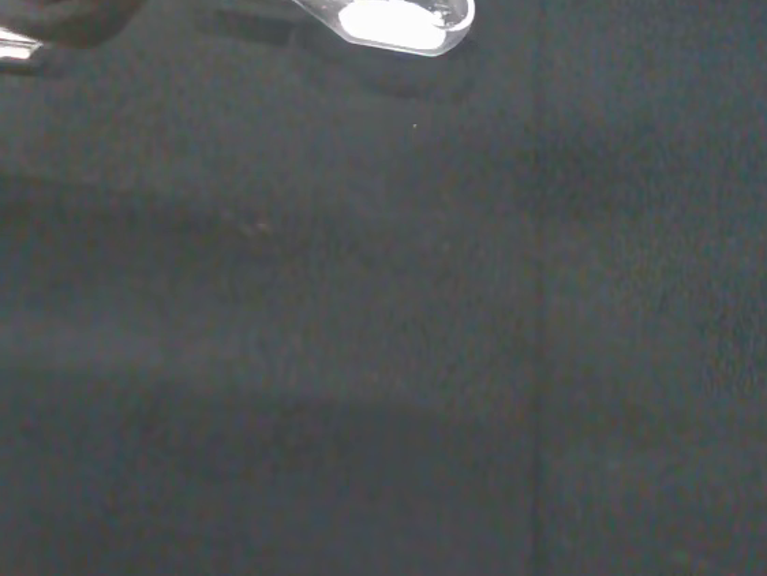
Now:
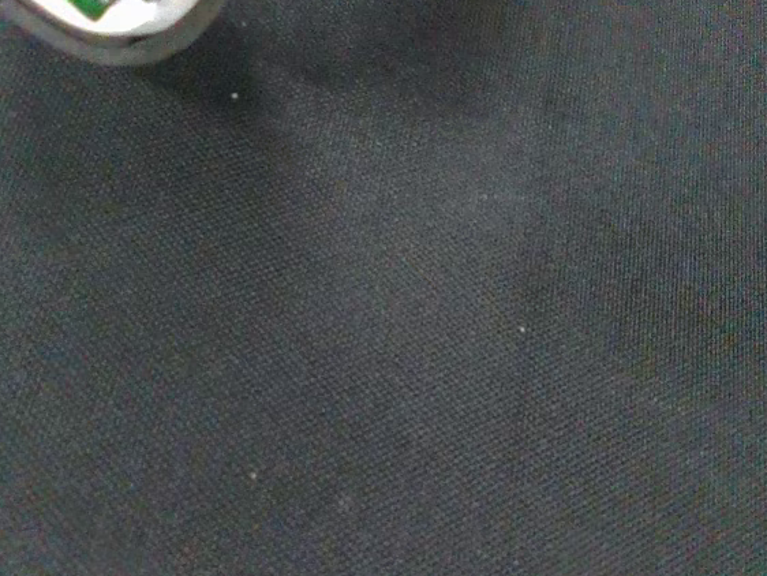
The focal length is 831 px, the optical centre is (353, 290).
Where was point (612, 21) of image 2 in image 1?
[570, 63]
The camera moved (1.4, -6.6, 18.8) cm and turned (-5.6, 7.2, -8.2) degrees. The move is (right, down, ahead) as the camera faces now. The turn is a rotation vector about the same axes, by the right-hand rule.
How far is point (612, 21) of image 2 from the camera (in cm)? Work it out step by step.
In image 1: (570, 63)
Lens distortion: small
With the camera's turn undone = (570, 63) rotated by (5.6, -7.2, 8.2) degrees = (502, 7)
Shift in x = 502 − 612 = -110 px
Pixels from centre = 502 − 353 = 149 px
Depth = (focal length × move right − pixels from centre × move ahead) / shift = (831 × 1.4 − 149 × 18.8) / (-110) = (1163.4 − 2801.2) / (-110) = -1637.8 / (-110) = 14.9 cm
